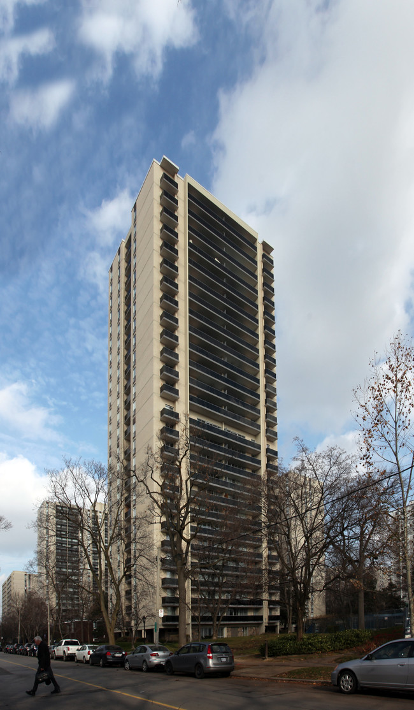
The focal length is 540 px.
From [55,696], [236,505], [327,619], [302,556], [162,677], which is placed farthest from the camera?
[327,619]

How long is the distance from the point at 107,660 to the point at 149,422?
37.0m

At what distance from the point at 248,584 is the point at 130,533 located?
12.3 metres

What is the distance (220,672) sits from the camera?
20266 millimetres

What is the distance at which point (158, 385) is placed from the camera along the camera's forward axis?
66.8 meters

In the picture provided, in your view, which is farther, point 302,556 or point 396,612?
point 396,612

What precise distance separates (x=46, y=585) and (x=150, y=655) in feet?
131

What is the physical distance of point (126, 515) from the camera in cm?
6775

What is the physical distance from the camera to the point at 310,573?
29938 millimetres

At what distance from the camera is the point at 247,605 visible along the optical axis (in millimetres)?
71062

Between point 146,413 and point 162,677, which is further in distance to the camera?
point 146,413

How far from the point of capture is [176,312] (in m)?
72.8

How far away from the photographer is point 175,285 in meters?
72.1

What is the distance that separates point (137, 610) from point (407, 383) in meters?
44.9

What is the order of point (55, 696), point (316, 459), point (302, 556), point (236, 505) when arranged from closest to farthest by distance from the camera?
point (55, 696), point (316, 459), point (302, 556), point (236, 505)

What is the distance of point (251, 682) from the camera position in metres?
18.8

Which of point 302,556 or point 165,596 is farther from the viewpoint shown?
point 165,596

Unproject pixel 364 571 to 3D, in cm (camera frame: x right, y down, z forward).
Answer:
(1165, 1598, 4012)

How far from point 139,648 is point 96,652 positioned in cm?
612

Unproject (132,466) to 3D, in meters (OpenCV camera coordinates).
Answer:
(-9.88, 14.68, 71.69)

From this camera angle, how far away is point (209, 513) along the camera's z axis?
60.1 meters

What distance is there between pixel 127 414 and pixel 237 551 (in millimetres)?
32472

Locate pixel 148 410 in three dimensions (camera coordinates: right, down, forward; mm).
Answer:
(-7258, 6787, 66875)
